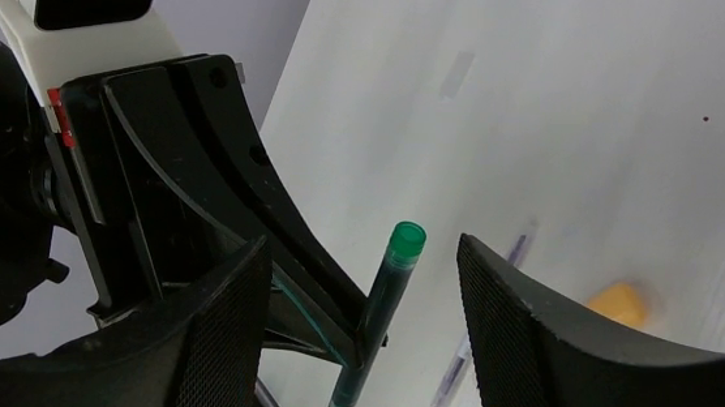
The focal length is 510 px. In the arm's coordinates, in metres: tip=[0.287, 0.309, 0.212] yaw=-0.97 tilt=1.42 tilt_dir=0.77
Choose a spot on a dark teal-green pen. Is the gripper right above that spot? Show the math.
Dark teal-green pen: at (406, 243)
Where the gripper would land: (648, 329)
Offset right in the picture ≈ 0.014 m, after correcting for the viewing angle (in raw pixels, the point is left of the landing spot)
Offset up in the picture ≈ -0.002 m
Picture right, in the arm's axes = (cos(yaw), sin(yaw)) = (cos(-0.97), sin(-0.97)) = (0.565, -0.825)
Picture up, in the arm's axes = (-sin(yaw), cos(yaw)) = (0.825, 0.565)
Move = offset right * picture right + offset up * picture up = 0.014 * (0.565, -0.825) + (-0.002) * (0.825, 0.565) = (0.006, -0.013) m
Target = tip + move = (0.287, 0.309) + (0.006, -0.013) = (0.293, 0.296) m
Distance to move = sqrt(0.006^2 + (-0.013)^2) = 0.014 m
Lined up (within 0.02 m)? 0.014 < 0.02, so yes
